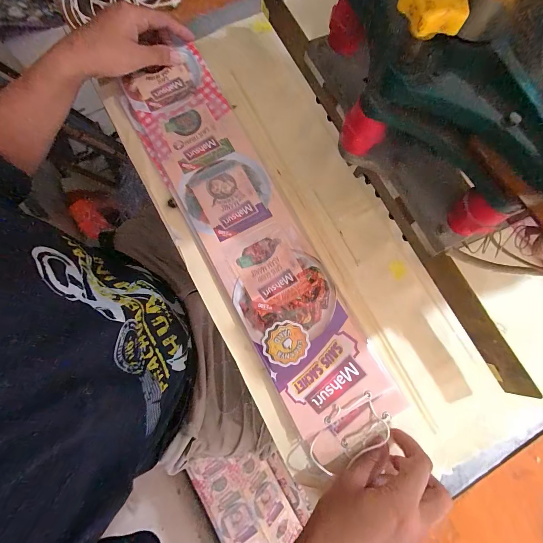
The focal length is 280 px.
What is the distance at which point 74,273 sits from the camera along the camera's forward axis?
302mm

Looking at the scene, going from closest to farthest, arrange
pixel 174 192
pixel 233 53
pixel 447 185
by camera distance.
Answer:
pixel 447 185
pixel 174 192
pixel 233 53

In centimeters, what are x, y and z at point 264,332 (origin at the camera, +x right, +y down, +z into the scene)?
(-0.8, 7.4, 34.5)

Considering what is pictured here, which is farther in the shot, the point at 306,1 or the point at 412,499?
the point at 306,1

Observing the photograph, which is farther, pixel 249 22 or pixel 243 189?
pixel 249 22

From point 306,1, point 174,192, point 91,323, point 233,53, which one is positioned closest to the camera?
point 91,323

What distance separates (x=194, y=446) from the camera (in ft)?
1.603

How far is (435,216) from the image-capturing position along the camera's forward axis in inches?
10.63

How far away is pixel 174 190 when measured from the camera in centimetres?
39.0

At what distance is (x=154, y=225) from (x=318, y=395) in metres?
0.463

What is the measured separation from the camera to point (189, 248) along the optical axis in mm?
374

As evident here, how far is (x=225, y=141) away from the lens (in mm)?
402

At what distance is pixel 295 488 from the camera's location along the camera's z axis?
1.015 m

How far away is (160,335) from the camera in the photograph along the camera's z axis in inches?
15.22

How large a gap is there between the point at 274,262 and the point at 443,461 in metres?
0.305

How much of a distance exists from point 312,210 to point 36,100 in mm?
403

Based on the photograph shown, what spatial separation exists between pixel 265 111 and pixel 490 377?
0.462 m

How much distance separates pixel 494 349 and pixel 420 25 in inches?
12.29

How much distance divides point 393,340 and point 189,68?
48.0 cm

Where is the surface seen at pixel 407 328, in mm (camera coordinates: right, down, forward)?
(174, 72, 362)

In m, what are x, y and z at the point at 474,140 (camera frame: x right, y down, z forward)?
(0.151, -0.098, 0.212)

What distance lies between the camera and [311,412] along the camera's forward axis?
1.062ft

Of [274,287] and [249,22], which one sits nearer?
[274,287]
